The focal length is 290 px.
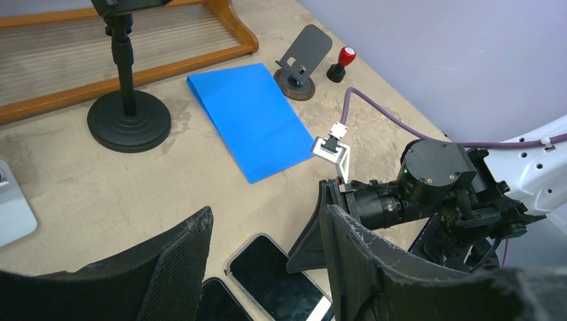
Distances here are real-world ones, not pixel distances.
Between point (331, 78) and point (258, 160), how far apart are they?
12.10 inches

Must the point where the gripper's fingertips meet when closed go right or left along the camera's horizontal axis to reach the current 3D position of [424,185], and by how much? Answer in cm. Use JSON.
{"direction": "right", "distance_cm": 14.6}

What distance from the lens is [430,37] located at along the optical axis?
678 mm

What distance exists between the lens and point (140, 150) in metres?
0.413

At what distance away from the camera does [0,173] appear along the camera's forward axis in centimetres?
30.2

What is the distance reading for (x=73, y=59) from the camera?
0.458 metres

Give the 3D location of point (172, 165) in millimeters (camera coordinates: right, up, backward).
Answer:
(-170, -3, -422)

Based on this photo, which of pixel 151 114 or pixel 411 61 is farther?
pixel 411 61

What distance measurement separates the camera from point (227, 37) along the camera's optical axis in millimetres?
620

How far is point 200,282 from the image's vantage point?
125mm

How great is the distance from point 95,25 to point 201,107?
246 mm

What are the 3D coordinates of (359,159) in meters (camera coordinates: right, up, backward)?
(0.140, 0.008, -0.562)

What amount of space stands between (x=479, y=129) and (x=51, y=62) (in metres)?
0.878

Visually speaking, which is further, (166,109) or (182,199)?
(166,109)

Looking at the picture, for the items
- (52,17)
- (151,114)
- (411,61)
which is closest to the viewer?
(151,114)

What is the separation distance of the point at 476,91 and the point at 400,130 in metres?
0.207

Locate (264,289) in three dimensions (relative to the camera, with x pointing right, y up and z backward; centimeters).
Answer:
(-3.0, -16.1, -36.6)

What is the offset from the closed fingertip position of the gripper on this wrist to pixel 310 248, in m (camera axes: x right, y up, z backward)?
(0.036, -0.080, -0.205)

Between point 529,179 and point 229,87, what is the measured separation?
0.453m

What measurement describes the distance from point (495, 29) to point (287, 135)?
49.3cm

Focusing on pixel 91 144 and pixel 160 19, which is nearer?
pixel 91 144

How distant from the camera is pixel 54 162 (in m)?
0.368

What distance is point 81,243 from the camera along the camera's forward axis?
0.332 metres

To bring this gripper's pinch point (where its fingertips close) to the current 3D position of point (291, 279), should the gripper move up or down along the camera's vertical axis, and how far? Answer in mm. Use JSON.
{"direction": "down", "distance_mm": 131}

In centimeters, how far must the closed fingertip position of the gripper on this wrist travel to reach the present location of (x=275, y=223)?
28.9

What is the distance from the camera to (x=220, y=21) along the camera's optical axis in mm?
632

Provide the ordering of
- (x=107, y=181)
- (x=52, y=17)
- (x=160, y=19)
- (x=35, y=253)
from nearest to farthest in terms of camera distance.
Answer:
(x=35, y=253) → (x=107, y=181) → (x=52, y=17) → (x=160, y=19)
